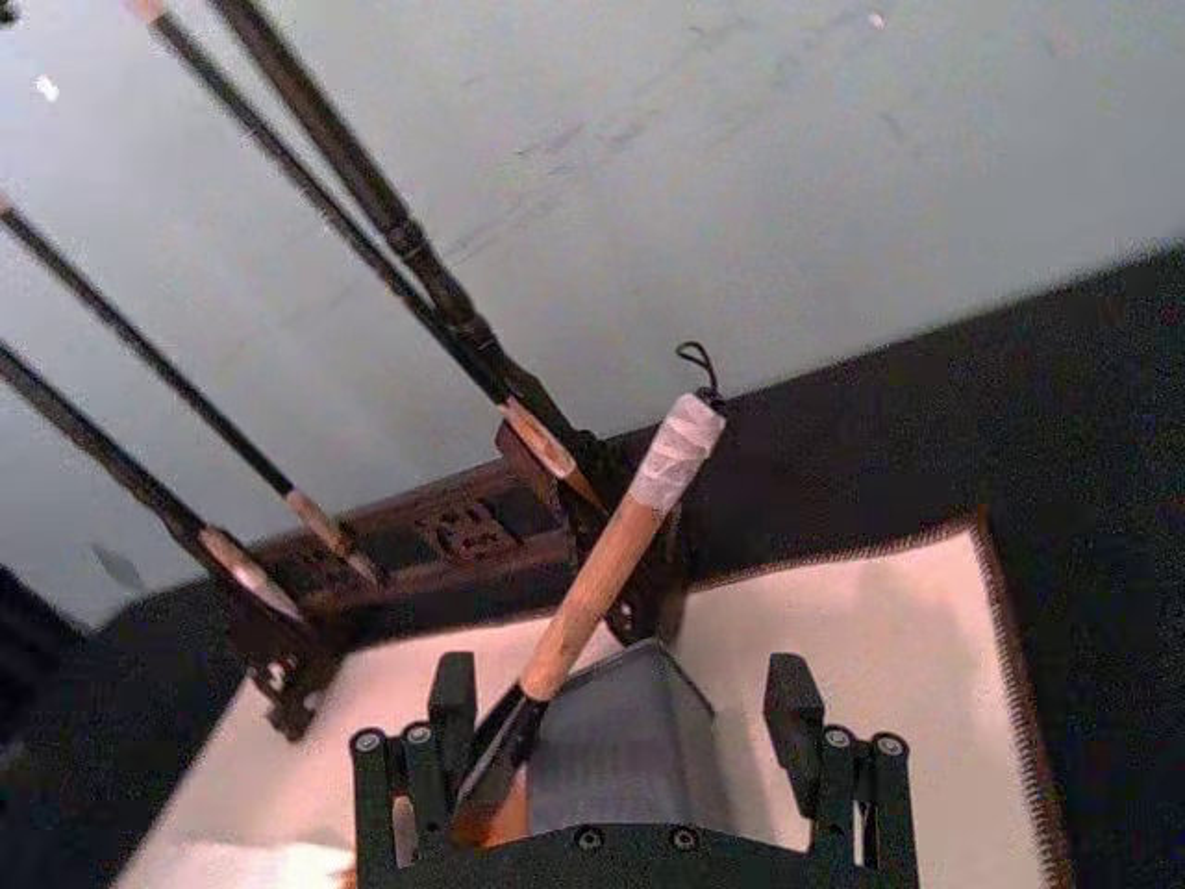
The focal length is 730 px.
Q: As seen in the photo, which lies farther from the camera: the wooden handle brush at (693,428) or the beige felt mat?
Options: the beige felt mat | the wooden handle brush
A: the beige felt mat
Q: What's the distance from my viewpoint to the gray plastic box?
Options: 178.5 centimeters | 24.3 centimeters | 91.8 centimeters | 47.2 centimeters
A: 24.3 centimeters
